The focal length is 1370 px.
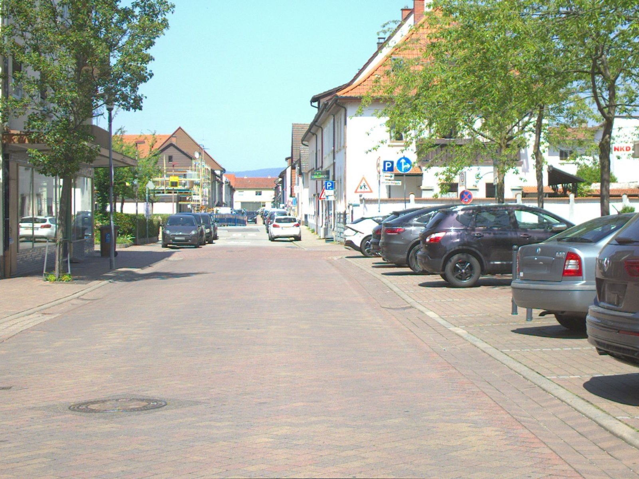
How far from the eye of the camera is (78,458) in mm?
8627

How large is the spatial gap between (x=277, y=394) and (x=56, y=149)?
2399 centimetres

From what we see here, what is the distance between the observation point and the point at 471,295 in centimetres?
2524

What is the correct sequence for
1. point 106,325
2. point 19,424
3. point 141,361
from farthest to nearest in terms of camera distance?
point 106,325 → point 141,361 → point 19,424

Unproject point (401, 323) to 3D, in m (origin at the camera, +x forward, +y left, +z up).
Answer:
(19.39, -1.16, -1.19)

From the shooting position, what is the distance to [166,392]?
11.9 meters

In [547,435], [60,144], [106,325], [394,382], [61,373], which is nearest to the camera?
[547,435]

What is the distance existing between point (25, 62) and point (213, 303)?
9.17m

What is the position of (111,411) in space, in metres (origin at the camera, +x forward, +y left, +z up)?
(10.88, 1.65, -1.36)

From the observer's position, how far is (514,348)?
15.2 m

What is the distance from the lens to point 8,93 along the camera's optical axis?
100 ft

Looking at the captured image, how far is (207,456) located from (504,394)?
3.85m

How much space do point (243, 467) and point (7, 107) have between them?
2378 centimetres

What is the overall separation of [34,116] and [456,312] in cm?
1220

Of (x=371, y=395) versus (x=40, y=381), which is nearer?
(x=371, y=395)

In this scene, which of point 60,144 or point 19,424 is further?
point 60,144

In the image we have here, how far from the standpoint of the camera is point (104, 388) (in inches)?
479

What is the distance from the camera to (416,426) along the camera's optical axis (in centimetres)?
980

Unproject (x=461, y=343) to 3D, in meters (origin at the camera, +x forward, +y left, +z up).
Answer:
(16.64, -1.72, -1.25)

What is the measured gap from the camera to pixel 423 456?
853 centimetres

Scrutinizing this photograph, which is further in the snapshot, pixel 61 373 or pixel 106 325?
pixel 106 325

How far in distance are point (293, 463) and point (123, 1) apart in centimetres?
2210

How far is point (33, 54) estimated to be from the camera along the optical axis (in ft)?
96.4
